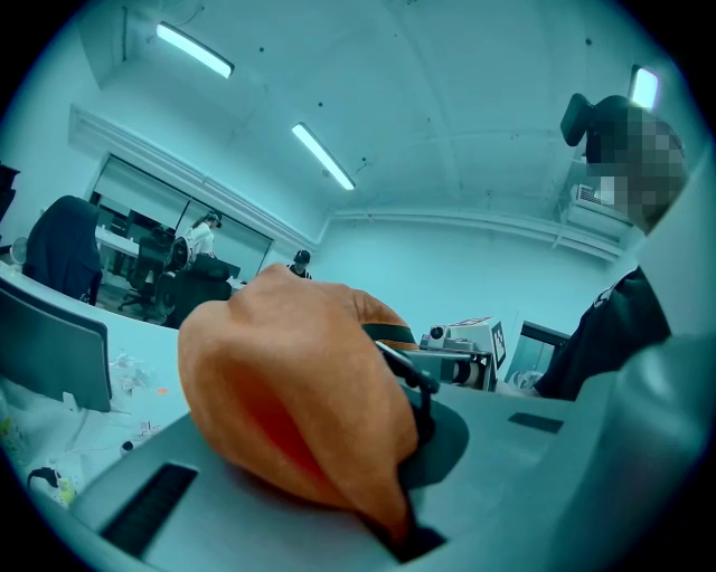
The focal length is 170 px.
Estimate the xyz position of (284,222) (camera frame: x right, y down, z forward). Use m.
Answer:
(-1.222, -1.080, 2.628)

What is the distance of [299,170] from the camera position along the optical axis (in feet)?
8.963

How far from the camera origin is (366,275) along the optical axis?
268.5 cm

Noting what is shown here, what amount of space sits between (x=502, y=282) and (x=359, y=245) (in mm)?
2250

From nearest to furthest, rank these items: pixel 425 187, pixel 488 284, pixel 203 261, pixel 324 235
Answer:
1. pixel 203 261
2. pixel 488 284
3. pixel 425 187
4. pixel 324 235

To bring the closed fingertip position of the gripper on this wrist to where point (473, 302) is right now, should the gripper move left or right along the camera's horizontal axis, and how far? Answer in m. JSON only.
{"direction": "right", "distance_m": 1.425}

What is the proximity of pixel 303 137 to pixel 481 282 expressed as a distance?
2.783 m

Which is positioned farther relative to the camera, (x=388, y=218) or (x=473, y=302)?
(x=388, y=218)

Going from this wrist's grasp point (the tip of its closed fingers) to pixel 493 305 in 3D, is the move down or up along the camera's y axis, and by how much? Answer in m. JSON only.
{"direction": "down", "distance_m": 0.176}

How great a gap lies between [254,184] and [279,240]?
1170 millimetres

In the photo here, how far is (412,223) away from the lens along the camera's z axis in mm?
2562

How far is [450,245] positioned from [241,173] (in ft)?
11.290

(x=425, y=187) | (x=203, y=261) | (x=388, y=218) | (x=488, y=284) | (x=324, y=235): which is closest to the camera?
(x=203, y=261)

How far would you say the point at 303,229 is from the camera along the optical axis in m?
3.162

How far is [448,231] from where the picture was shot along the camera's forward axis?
2.240 metres

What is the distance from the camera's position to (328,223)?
347.8cm

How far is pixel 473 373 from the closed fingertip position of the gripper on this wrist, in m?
0.142

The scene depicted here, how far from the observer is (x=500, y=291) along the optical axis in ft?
5.582

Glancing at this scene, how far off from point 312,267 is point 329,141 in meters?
2.280

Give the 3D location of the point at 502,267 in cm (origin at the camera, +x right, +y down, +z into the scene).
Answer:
(184.7, -24.2, 174.7)

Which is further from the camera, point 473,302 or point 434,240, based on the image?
point 434,240

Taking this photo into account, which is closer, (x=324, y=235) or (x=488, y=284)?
(x=488, y=284)

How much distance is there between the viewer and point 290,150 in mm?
2302

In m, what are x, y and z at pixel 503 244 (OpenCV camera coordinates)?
(1.953, -0.567, 1.797)

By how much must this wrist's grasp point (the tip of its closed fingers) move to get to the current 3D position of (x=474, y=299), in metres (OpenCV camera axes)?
(1.442, 0.112, 1.723)

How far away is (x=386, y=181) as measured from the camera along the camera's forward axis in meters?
2.470

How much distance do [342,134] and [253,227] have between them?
223.2 centimetres
